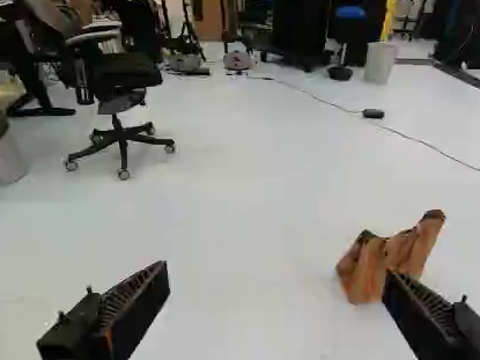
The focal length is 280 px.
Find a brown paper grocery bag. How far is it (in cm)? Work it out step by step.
Position in the image: (401, 252)
Edge pixels: (340, 280), (437, 237)
Span in pixels = √((437 − 340)² + (280 − 237)²) = 106 px
True span ≈ 41.6 cm
Depth = focal length × true span / span in pixels = 280 × 41.6 / 106 = 109.9 cm
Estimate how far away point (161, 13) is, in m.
4.181
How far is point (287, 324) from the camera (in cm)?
105.1
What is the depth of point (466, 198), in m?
1.678
